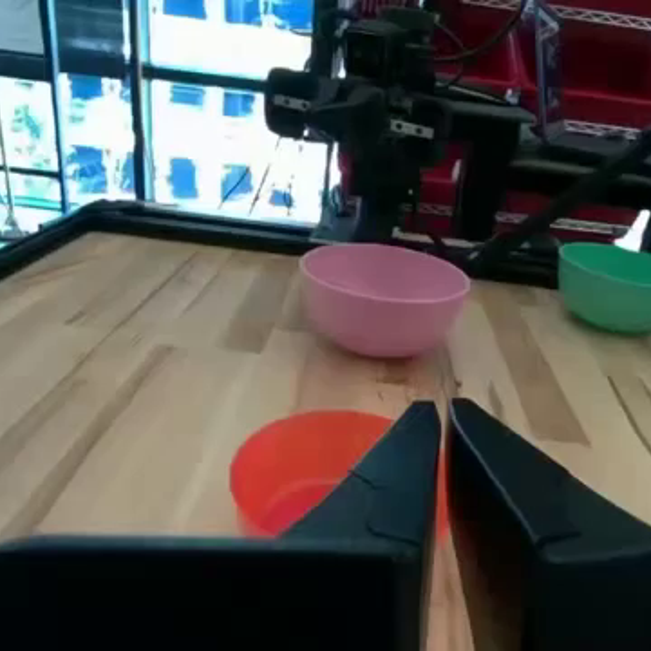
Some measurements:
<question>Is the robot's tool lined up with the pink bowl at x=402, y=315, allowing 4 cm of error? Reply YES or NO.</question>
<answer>NO</answer>
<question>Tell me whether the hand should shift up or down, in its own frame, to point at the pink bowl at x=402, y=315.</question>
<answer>down</answer>
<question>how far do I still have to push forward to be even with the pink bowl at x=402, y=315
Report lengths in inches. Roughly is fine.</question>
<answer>14</answer>
